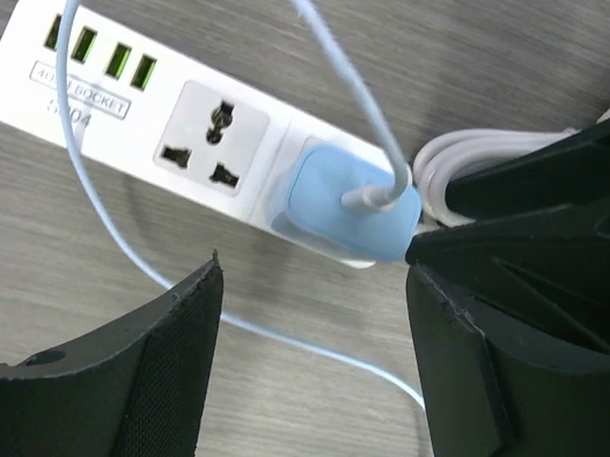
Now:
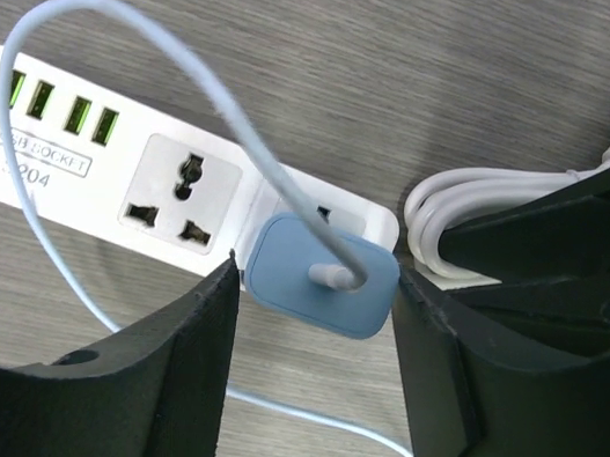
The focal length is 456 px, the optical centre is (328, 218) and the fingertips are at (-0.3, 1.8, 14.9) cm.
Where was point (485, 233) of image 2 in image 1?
[490, 180]
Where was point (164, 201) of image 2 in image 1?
[197, 145]
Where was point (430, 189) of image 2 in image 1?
[438, 146]
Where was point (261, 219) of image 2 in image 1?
[286, 165]
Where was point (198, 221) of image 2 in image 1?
[228, 164]
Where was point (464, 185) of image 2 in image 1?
[471, 142]
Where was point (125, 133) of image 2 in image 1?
[162, 79]
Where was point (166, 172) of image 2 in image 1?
[199, 118]
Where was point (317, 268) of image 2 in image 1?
[348, 196]
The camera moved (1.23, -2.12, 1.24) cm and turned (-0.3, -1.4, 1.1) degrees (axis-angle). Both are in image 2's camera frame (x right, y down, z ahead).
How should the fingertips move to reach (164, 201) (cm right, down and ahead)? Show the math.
Same point in image 1: (197, 145)
Lens distortion: small
Without the rotation = (197, 145) rotated by (0.3, 1.4, -1.1) degrees = (207, 145)
Disparity in y = 145 − 201 = -56 px
Pixels from centre = 145 − 218 = -73 px
Depth = (focal length × move down − pixels from centre × move ahead) ÷ disparity = (456 × (-2.12) − (-73) × 1.24) ÷ (-56) = (-966.72 − (-90.52)) ÷ (-56) = -876.2 ÷ (-56) = 15.6 cm
Right of the camera = (x − centre x) × depth ÷ focal length = (164 − 328) × 15.6 ÷ 456 = -5.6 cm
Down from the camera = (y − centre y) × depth ÷ focal length = (201 − 218) × 15.6 ÷ 456 = -0.6 cm
Offset = (right, down, depth) − fingertips = (-5.6, -0.6, 15.6) − (-0.3, 1.8, 14.9) = (-5.3, -2.4, 0.7) cm
Between the fingers? no
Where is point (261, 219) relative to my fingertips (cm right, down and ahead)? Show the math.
Same point in image 1: (286, 165)
Lens distortion: small
Without the rotation = (286, 165) rotated by (0.3, 1.4, -1.1) degrees = (296, 163)
Disparity in y = 163 − 219 = -56 px
Pixels from centre = 163 − 218 = -55 px
Depth = (focal length × move down − pixels from centre × move ahead) ÷ disparity = (456 × (-2.12) − (-55) × 1.24) ÷ (-56) = (-966.72 − (-68.2)) ÷ (-56) = -898.52 ÷ (-56) = 16.0 cm
Right of the camera = (x − centre x) × depth ÷ focal length = (261 − 328) × 16.0 ÷ 456 = -2.4 cm
Down from the camera = (y − centre y) × depth ÷ focal length = (219 − 218) × 16.0 ÷ 456 = 0.0 cm
Offset = (right, down, depth) − fingertips = (-2.4, 0.0, 16.0) − (-0.3, 1.8, 14.9) = (-2.1, -1.8, 1.1) cm
Between the fingers? no
